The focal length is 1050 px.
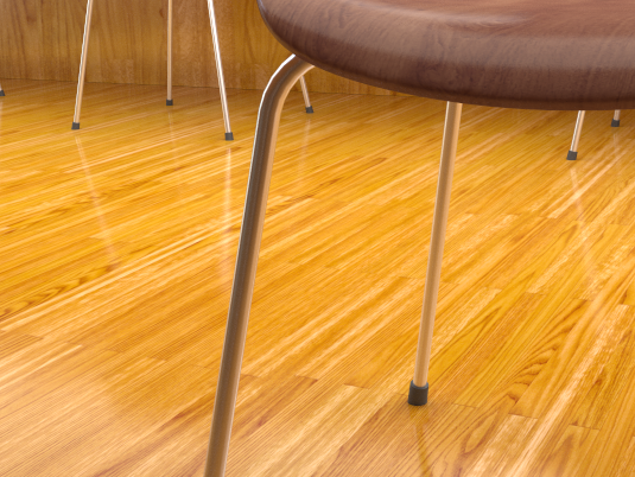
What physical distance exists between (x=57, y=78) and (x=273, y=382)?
2.43 metres

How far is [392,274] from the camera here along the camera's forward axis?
1.30 metres

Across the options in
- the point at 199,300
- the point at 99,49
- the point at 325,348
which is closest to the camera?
the point at 325,348

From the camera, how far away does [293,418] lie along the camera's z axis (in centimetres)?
92

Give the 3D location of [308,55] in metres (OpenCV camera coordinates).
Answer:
(0.00, -0.09, 0.52)

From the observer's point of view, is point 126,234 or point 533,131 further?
point 533,131

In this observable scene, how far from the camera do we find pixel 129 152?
2.10 m

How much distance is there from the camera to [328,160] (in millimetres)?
1961

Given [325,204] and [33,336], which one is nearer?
[33,336]

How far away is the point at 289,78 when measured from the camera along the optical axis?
55 cm

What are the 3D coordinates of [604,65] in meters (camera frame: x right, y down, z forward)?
(0.12, -0.07, 0.45)

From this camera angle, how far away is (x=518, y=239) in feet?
4.67

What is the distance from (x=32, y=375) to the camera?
1.04m

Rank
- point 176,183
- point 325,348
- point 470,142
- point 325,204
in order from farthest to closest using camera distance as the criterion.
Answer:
point 470,142
point 176,183
point 325,204
point 325,348

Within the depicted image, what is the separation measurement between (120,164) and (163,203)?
340mm

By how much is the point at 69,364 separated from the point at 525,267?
1.86 ft

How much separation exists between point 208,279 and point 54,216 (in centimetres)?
43

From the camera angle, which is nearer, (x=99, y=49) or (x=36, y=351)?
(x=36, y=351)

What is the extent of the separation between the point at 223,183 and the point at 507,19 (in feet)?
4.34

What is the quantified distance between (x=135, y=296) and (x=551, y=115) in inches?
54.2

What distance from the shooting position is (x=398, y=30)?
1.67 ft

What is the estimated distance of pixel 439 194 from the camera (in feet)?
2.80

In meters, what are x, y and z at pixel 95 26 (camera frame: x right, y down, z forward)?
(-0.66, -0.63, 3.11)
